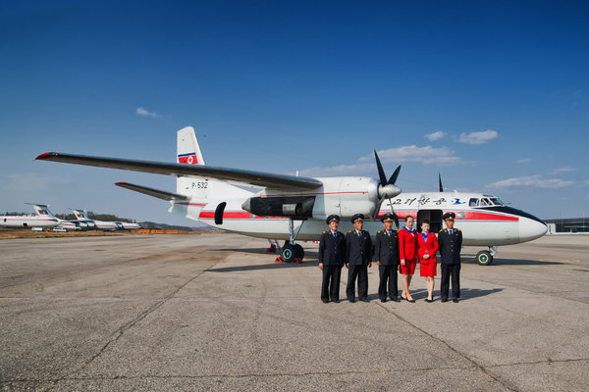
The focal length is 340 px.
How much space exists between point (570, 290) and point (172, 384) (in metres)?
9.78

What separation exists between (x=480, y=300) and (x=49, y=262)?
16437 mm

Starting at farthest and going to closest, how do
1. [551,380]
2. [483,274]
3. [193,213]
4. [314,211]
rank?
[193,213], [314,211], [483,274], [551,380]

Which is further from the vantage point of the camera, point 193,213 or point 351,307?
point 193,213

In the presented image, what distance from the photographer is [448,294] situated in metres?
7.82

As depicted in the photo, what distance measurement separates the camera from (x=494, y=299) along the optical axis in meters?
7.54

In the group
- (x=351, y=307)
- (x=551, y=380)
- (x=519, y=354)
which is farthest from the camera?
(x=351, y=307)

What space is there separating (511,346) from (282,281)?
249 inches

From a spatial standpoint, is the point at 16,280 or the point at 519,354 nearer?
the point at 519,354

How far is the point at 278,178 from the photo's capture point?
44.1 feet

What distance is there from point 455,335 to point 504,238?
11633 mm

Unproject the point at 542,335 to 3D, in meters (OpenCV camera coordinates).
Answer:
(3.62, 2.04, 4.98)

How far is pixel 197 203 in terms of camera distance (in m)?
19.4

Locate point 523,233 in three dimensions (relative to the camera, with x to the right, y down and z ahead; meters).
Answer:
(9.59, 1.58, 14.29)

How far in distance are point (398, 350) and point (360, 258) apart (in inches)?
125

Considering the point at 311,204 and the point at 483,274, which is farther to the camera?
the point at 311,204

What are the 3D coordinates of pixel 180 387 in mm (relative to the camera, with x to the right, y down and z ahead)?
(-1095, 1838, 3270)

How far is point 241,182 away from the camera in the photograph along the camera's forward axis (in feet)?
46.9

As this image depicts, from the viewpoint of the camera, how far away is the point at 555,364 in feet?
12.8

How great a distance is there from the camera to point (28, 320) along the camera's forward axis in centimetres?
552

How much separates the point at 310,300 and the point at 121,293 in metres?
4.44

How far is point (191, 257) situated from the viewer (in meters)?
18.3

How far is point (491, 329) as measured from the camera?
5281 mm
